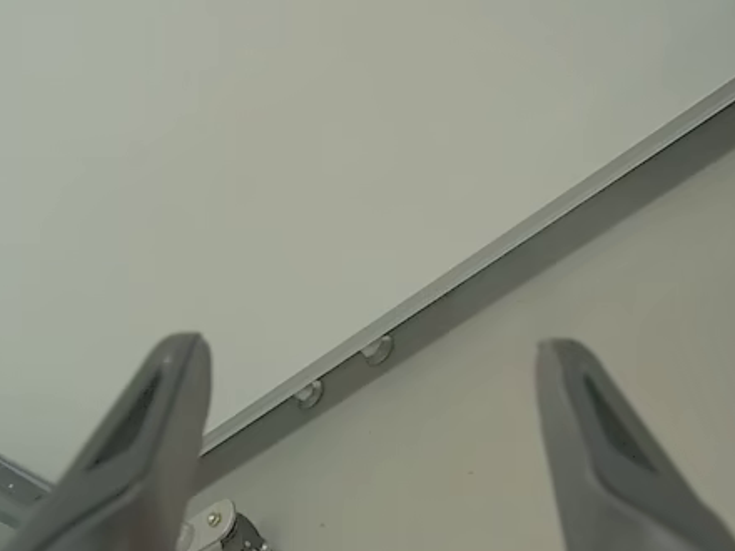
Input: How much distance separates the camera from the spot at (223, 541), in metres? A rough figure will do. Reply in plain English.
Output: The distance between the lens and the spot at (223, 541) is 0.80 m.
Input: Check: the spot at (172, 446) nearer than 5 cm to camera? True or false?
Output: false
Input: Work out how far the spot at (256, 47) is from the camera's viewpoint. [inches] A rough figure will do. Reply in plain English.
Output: From the lens, the spot at (256, 47) is about 25 in away.
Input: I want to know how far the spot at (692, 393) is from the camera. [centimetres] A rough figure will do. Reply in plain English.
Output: Looking through the camera, the spot at (692, 393) is about 63 cm away.
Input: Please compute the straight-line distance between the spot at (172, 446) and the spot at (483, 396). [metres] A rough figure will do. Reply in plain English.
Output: The real-world distance between the spot at (172, 446) and the spot at (483, 396) is approximately 0.70 m.
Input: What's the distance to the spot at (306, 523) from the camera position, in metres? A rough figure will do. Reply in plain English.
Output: The spot at (306, 523) is at a depth of 0.83 m.
